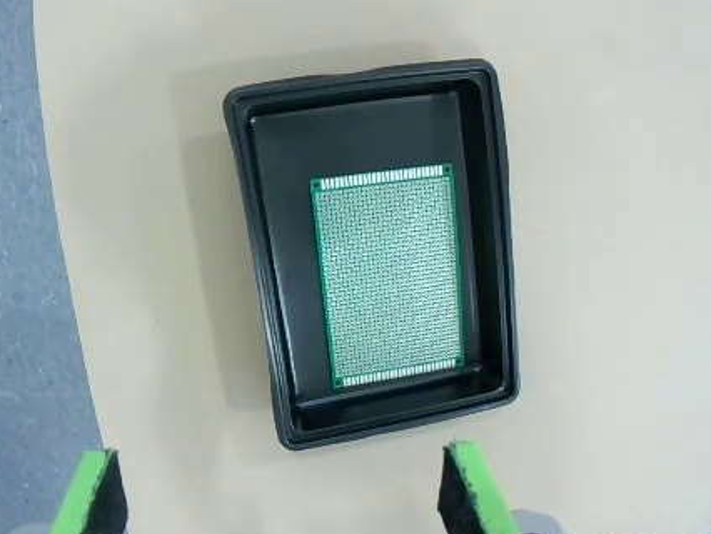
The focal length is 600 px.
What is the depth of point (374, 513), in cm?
36.4
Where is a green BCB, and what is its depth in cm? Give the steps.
Position in the image: (389, 277)
Endpoints: (381, 172), (403, 376)
Span in the image = √((403 - 381)² + (376 - 172)²) = 205 px
Actual span ≈ 11.7 cm
Depth = focal length × actual span / span in the image = 600 × 11.7 / 205 = 34.2 cm
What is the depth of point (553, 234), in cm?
33.3
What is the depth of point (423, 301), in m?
0.33
